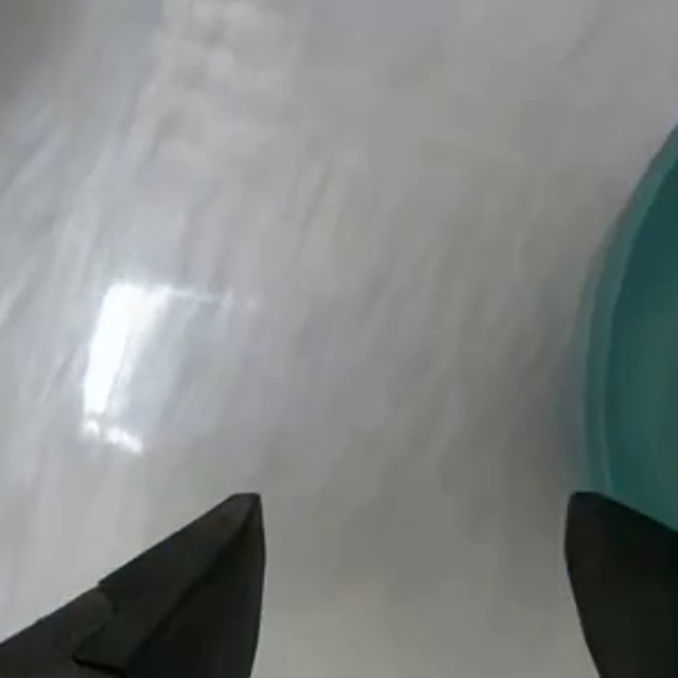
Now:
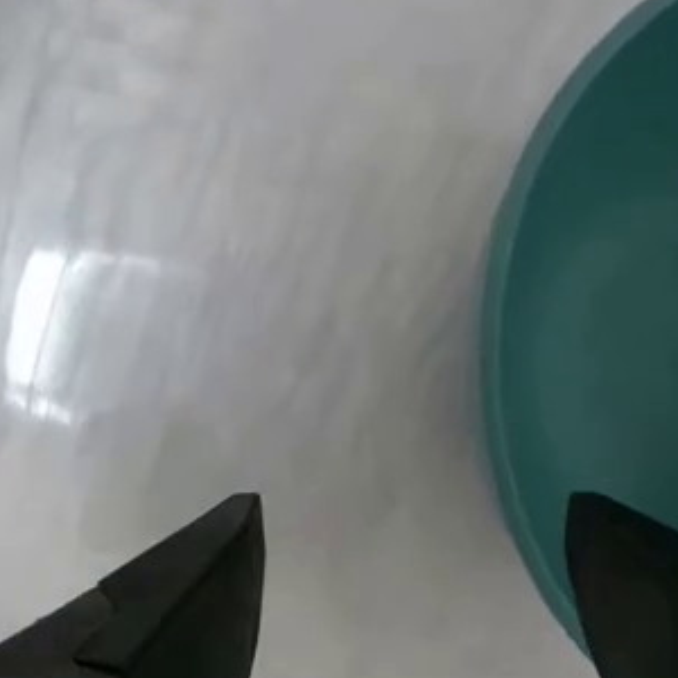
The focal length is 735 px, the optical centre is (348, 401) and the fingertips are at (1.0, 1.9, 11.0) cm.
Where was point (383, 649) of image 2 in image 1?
[435, 677]
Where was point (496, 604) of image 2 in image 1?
[570, 637]
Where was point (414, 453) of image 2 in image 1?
[499, 483]
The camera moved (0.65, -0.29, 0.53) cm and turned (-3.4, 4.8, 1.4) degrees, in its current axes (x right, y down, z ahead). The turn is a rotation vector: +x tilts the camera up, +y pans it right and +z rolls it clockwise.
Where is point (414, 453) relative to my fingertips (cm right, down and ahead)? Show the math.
Match in image 1: (499, 483)
Lens distortion: small
Without the rotation = (499, 483) rotated by (3.4, -4.8, -1.4) degrees = (437, 435)
Parallax in x = 437 - 414 = 23 px
Pixels from centre = 437 - 348 = 89 px
Depth = (focal length * move right - pixels from centre * move ahead) / parallax = (735 * 0.65 - 89 * 0.53) / 23 = (477.75 - 47.17) / 23 = 430.58 / 23 = 18.7 cm
Right of the camera = (x - centre x) * depth / focal length = (414 - 348) * 18.7 / 735 = 1.7 cm
Down from the camera = (y - centre y) * depth / focal length = (453 - 401) * 18.7 / 735 = 1.3 cm
From the fingertips = (right, down, depth) - fingertips = (1.7, 1.3, 18.7) - (1.0, 1.9, 11.0) = (0.7, -0.6, 7.7) cm
Would the fingertips close on that exact spot? no
